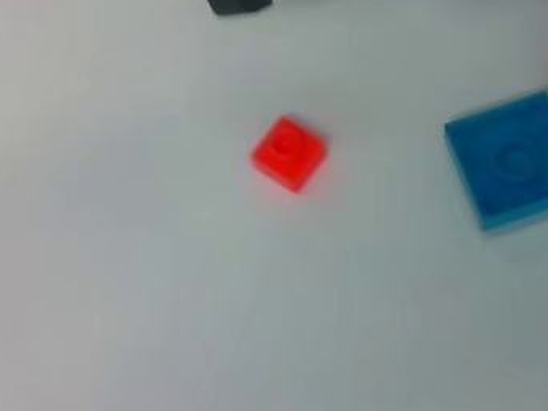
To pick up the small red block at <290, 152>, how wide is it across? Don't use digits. Two centimetres.
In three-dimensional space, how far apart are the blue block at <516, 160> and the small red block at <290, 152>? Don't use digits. Six centimetres.
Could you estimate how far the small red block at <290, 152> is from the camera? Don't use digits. Twenty-eight centimetres.
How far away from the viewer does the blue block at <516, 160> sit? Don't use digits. Twenty-seven centimetres.
